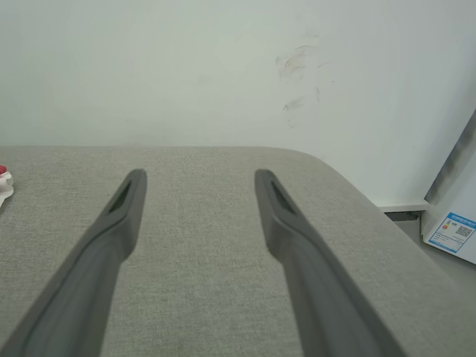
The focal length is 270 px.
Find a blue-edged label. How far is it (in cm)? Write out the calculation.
Position in the image: (457, 227)
Endpoints: (442, 223), (465, 242)
Size in the image = √((465 - 442)² + (242 - 223)²) = 30 px
Physical size ≈ 7.8 cm
Depth = focal length × physical size / size in the image = 270 × 7.8 / 30 = 70.2 cm
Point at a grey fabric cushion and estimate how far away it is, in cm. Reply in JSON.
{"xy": [201, 310], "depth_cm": 19.7}
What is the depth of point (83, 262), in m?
0.070
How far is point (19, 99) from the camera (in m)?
0.524
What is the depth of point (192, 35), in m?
0.510
